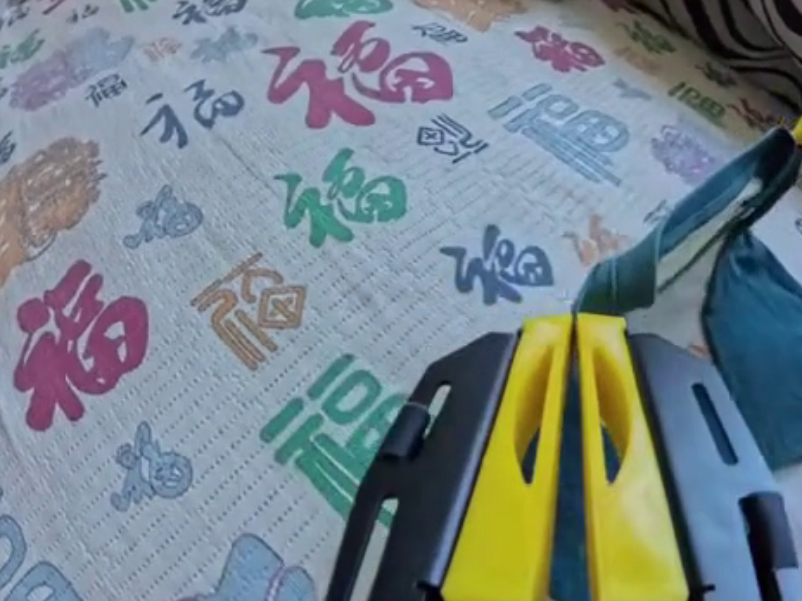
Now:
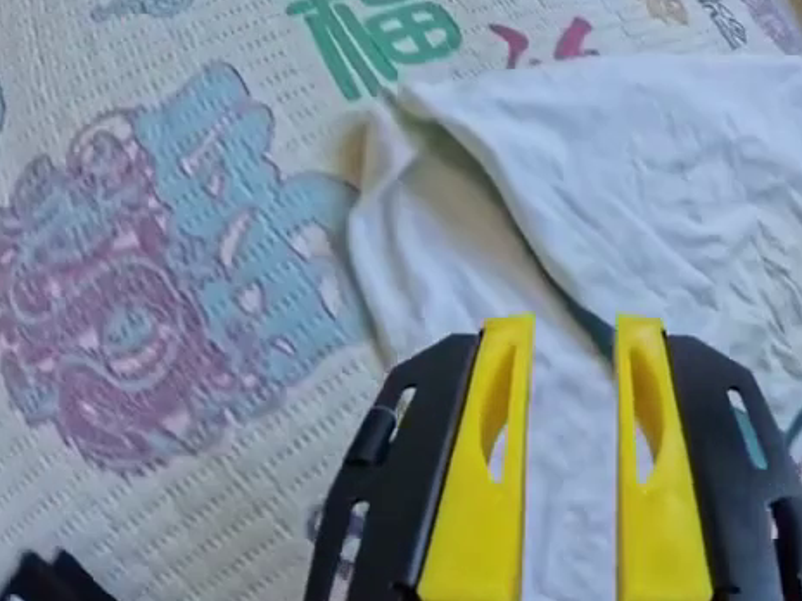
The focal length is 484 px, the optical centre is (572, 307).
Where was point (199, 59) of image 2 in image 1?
[225, 536]
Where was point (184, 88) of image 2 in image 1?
[225, 569]
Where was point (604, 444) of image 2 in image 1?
out of view
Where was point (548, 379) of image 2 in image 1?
out of view
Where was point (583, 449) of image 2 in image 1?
out of view
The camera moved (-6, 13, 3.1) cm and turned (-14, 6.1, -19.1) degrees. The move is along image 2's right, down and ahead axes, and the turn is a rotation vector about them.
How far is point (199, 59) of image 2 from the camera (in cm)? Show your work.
Same point in image 1: (225, 536)
Lens distortion: too large to triangulate
Depth ≈ 18.5 cm
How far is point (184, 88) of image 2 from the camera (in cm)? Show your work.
Same point in image 1: (225, 569)
Lens distortion: too large to triangulate
Depth ≈ 17.9 cm
